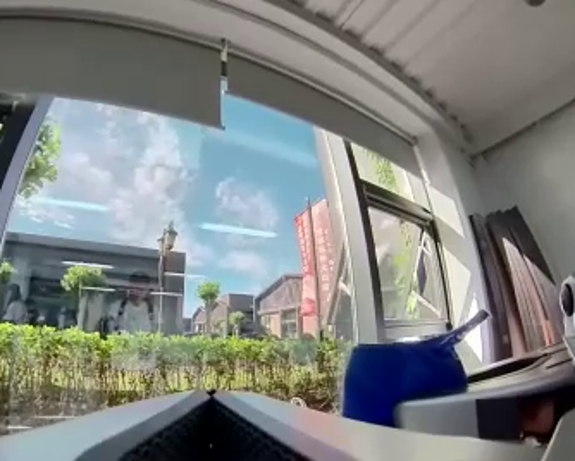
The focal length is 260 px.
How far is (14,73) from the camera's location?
0.63 meters

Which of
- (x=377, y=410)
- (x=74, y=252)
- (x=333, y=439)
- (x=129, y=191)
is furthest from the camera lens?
(x=129, y=191)

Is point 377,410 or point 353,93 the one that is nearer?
point 377,410

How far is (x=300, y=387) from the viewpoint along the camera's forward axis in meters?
1.09

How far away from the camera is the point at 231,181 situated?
4.061 feet

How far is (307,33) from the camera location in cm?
146.5

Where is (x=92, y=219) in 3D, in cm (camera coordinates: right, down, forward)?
(-71.2, -6.2, 79.0)

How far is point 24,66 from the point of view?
660mm

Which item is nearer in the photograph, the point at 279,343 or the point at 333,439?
the point at 333,439

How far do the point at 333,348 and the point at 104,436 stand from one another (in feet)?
4.51

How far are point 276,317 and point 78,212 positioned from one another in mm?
939

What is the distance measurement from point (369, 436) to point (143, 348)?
928 mm

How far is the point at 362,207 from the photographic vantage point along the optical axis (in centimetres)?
154.6

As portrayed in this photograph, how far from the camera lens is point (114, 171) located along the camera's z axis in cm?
90.2

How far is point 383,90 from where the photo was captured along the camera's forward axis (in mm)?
1820

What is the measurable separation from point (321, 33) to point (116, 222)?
159.5cm

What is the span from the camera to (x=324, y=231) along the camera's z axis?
1506 mm

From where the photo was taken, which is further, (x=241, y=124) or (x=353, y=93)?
(x=353, y=93)

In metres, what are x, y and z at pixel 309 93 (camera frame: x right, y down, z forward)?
(0.162, -0.850, 1.606)

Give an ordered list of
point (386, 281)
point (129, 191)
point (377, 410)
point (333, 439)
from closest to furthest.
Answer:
point (333, 439)
point (377, 410)
point (129, 191)
point (386, 281)

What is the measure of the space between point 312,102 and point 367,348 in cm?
166.7

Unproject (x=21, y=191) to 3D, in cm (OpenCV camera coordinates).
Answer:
(-95.4, -18.5, 64.5)

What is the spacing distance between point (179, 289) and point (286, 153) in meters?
1.01
